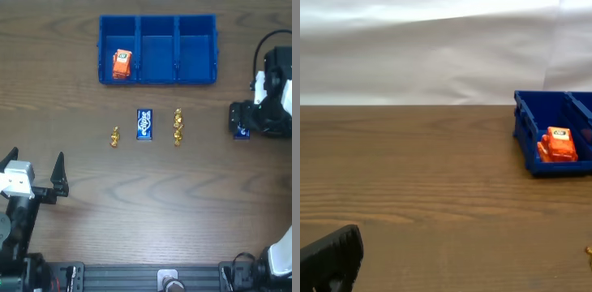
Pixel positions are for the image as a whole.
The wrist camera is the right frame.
**Sideways, where's the orange candy at (558, 143) compared to the fingertips? Answer in a sentence.**
I need to move sideways to line up with the orange candy at (558, 143), and the move is 0.094 m right.

**Going 0.2 m along the direction the fingers point: short of the orange candy at (558, 143) still? True or false?**
True.

